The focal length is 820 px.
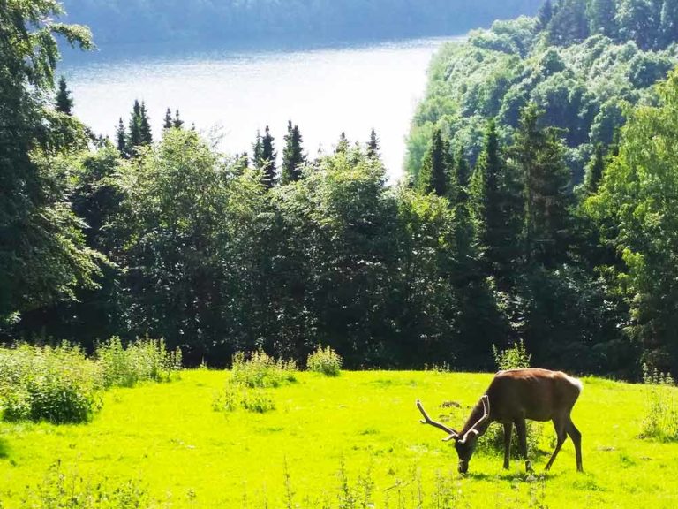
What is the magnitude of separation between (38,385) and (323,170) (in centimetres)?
3299

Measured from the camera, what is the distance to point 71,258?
3500 cm

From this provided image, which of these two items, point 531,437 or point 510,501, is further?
point 531,437

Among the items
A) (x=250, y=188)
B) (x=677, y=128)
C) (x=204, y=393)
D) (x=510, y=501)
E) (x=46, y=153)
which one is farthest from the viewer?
(x=250, y=188)

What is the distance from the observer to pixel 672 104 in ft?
156

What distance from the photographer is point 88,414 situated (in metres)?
20.5

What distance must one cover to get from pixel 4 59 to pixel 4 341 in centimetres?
2082

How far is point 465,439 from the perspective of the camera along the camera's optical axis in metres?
15.1

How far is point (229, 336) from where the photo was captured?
51844mm

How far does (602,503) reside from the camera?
1407cm

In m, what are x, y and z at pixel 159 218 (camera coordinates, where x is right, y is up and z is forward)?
(-11.88, 2.36, 54.38)

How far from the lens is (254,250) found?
2041 inches

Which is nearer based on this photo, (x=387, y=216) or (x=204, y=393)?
(x=204, y=393)

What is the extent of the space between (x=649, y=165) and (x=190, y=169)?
1104 inches

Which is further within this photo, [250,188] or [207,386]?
[250,188]

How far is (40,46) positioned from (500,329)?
117 ft

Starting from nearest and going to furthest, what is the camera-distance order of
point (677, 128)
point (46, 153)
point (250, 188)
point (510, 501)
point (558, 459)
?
point (510, 501)
point (558, 459)
point (46, 153)
point (677, 128)
point (250, 188)

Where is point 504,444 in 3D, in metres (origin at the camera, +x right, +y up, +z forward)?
(3.44, -3.96, 17.11)

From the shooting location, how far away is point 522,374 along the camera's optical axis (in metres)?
15.8

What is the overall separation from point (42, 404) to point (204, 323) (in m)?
33.0

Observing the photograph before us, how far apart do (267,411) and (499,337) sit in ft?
124

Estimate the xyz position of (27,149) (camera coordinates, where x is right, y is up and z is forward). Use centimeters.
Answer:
(-1257, 423, 3322)

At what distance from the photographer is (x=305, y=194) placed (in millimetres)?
50938
